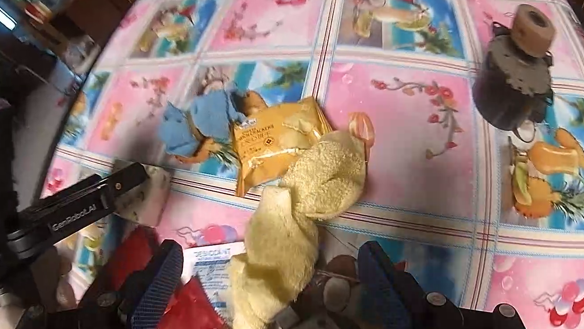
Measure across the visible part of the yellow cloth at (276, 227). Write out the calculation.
Actual size ≈ 4.5 cm
Edge pixels: (253, 214), (317, 252)
Size in pixels = √((317 − 253)² + (252 − 214)²) = 74 px
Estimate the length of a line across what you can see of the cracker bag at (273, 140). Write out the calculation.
Actual size ≈ 7.0 cm
Edge pixels: (239, 159), (323, 115)
Size in pixels = √((323 − 239)² + (159 − 115)²) = 95 px
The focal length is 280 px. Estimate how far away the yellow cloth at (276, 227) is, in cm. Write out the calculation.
Depth = focal length × actual size ÷ size in pixels = 280 × 4.5 ÷ 74 = 17.0 cm
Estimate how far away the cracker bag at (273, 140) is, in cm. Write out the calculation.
Depth = focal length × actual size ÷ size in pixels = 280 × 7.0 ÷ 95 = 20.6 cm
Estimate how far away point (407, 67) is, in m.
0.209
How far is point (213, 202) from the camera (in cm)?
22.6
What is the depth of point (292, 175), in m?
0.161
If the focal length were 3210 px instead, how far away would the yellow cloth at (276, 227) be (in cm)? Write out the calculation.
Depth = focal length × actual size ÷ size in pixels = 3210 × 4.5 ÷ 74 = 195.2 cm
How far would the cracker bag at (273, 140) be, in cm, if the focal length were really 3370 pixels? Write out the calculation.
Depth = focal length × actual size ÷ size in pixels = 3370 × 7.0 ÷ 95 = 248.3 cm
